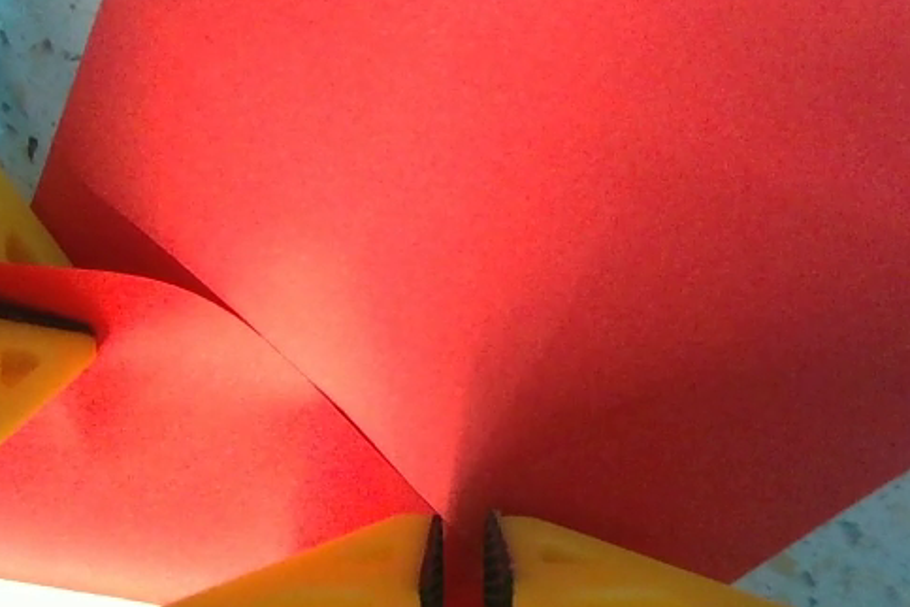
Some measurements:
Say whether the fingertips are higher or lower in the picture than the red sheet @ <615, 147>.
lower

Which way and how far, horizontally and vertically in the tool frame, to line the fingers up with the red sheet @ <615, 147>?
16 millimeters to the right, 50 millimeters up

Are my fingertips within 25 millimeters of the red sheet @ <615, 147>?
no

